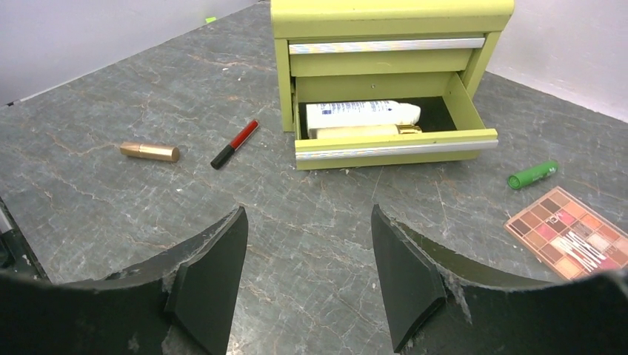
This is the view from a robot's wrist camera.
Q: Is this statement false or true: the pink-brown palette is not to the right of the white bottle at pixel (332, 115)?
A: false
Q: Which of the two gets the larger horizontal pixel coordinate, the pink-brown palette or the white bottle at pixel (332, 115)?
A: the pink-brown palette
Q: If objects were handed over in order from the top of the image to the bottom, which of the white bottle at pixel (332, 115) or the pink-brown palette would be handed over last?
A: the pink-brown palette
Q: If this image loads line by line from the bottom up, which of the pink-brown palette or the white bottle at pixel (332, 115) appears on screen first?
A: the pink-brown palette
